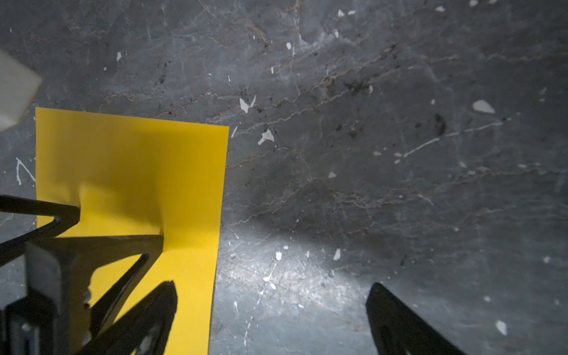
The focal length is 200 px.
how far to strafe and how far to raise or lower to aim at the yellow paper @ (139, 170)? 0.101 metres to the left and 0.022 metres up in the gripper's frame.
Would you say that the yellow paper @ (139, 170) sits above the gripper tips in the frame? Yes.
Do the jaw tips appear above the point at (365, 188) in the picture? No.
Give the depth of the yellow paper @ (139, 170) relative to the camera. The depth is 0.155 metres.
